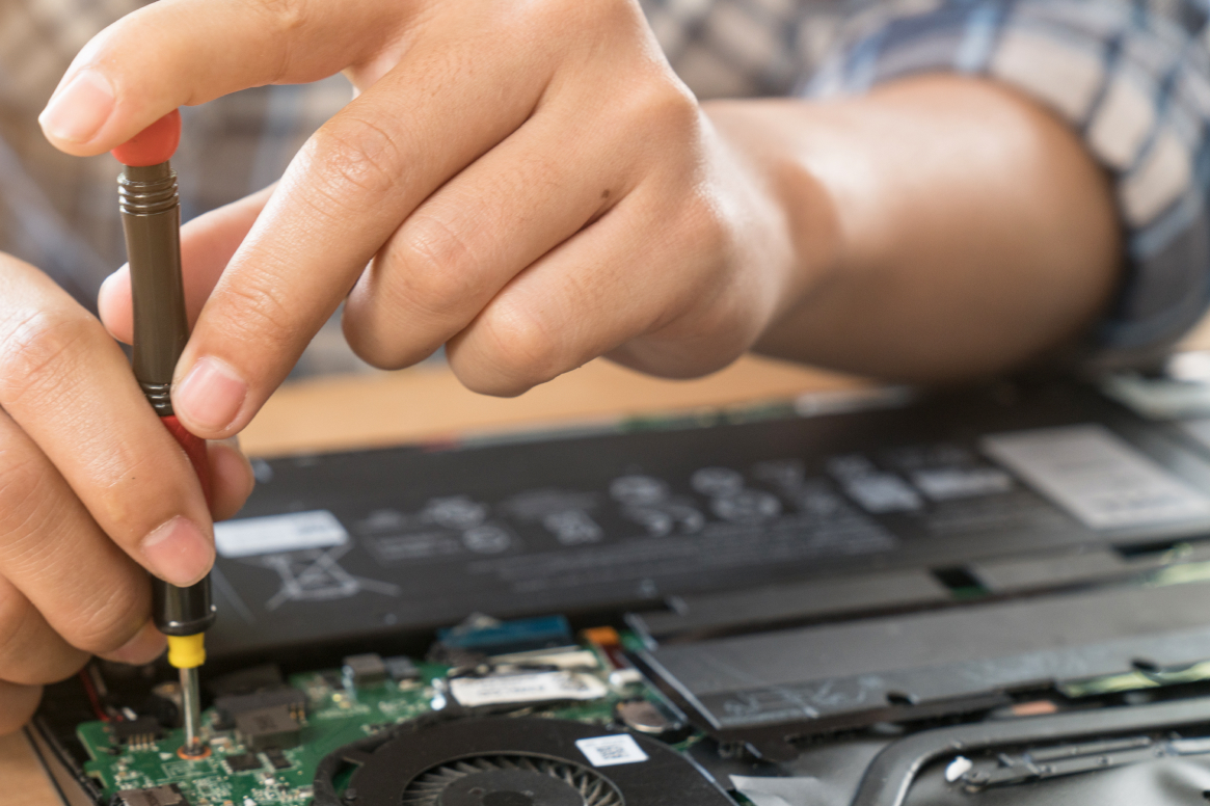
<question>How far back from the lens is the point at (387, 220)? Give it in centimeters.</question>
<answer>Its depth is about 30 cm.</answer>
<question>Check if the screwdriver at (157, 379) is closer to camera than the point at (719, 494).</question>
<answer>Yes.</answer>
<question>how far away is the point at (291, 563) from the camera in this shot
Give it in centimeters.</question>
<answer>The depth is 39 cm.</answer>
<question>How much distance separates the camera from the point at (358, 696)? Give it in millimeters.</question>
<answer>Depth: 338 mm.</answer>
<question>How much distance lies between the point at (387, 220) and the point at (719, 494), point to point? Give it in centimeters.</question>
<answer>About 16 cm, straight-line.</answer>
